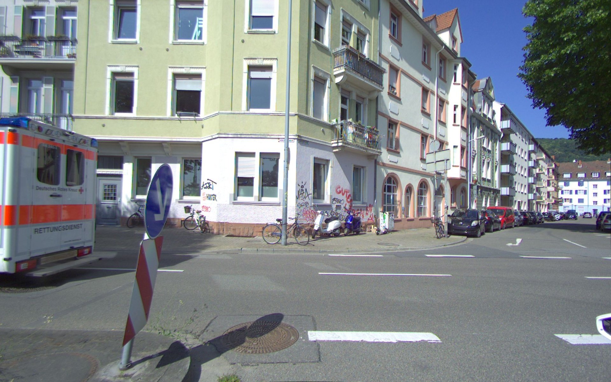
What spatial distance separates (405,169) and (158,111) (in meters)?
15.1

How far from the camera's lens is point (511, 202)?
158ft

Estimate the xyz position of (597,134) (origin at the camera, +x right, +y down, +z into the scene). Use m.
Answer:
(25.97, -5.05, 28.08)

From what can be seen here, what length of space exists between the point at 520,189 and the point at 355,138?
4842 centimetres

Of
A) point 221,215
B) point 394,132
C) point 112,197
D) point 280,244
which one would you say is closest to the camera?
point 112,197

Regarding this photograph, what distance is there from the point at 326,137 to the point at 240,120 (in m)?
4.11

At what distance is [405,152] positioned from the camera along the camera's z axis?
831 inches

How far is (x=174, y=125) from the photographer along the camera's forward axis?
1457 centimetres

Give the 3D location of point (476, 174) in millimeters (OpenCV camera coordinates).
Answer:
(18112, -1892, 33572)

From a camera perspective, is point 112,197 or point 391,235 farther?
point 391,235

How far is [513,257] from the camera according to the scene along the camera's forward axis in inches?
367

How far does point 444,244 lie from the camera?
42.4ft

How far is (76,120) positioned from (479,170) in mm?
35749

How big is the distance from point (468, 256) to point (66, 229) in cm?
986

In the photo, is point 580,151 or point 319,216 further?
point 580,151

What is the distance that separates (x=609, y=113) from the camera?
22.3 metres

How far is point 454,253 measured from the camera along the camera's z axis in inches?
391

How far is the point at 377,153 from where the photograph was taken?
1838 cm

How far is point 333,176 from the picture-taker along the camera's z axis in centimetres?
1534

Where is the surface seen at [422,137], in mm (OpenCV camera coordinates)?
(8672, -4047, 23674)

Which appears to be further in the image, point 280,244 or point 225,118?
point 225,118

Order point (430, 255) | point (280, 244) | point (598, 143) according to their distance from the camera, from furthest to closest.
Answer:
point (598, 143), point (280, 244), point (430, 255)

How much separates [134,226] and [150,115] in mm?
14154
